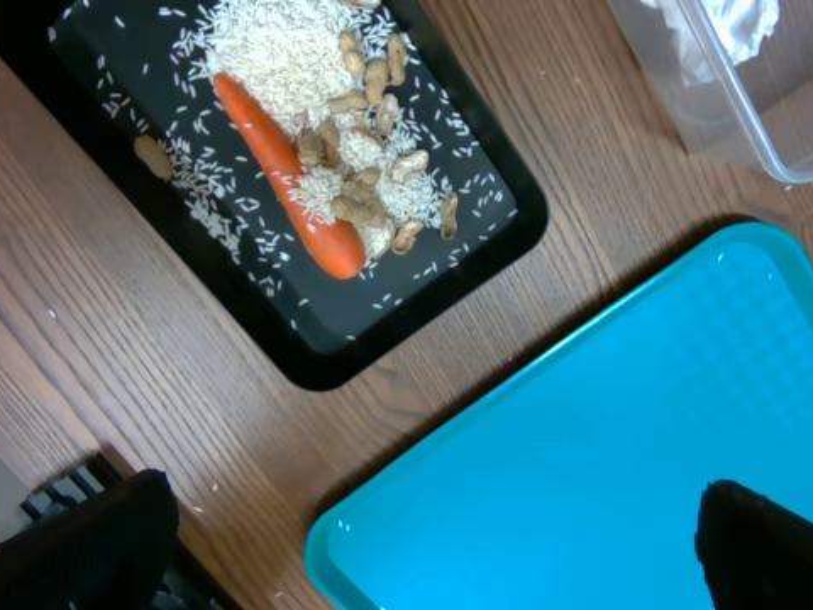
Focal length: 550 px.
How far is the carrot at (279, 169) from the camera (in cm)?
31.1
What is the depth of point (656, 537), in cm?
43.2
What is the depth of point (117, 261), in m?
0.343
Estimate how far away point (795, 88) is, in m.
0.347
